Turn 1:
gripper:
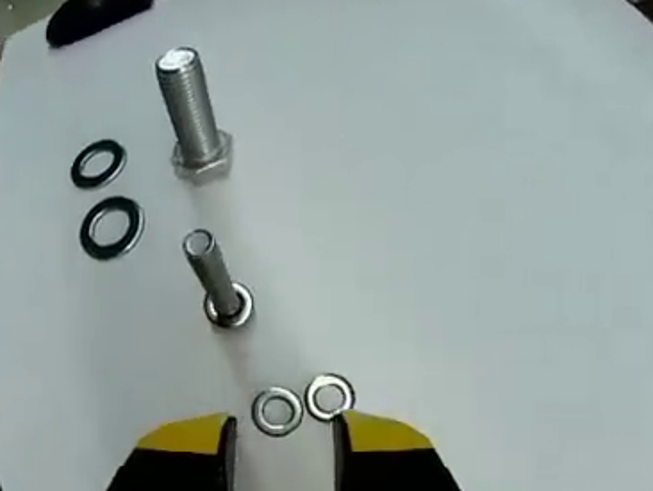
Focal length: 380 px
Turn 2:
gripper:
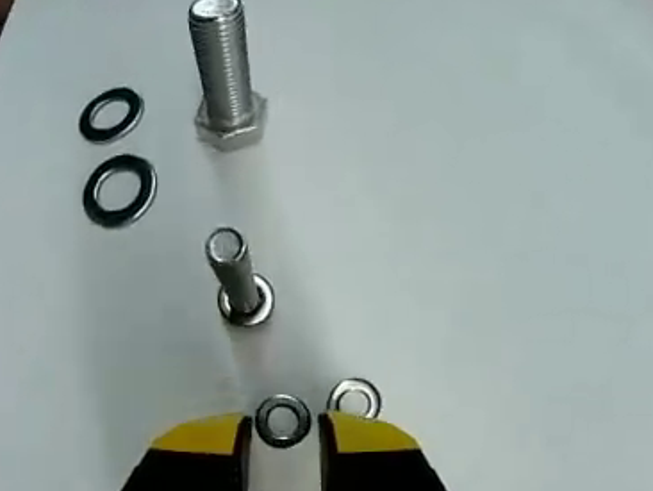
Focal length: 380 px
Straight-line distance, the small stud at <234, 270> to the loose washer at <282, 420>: 7cm.
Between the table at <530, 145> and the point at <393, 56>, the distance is 9cm.
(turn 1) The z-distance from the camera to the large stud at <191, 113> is 14cm.
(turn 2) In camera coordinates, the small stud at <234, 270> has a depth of 8cm.
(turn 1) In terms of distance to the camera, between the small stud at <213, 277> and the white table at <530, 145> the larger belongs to the white table.
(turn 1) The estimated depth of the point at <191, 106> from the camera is 14cm.
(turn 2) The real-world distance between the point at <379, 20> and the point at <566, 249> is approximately 17cm.
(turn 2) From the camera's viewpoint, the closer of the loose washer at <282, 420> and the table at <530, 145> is the loose washer.
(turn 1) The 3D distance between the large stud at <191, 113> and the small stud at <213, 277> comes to 8cm.
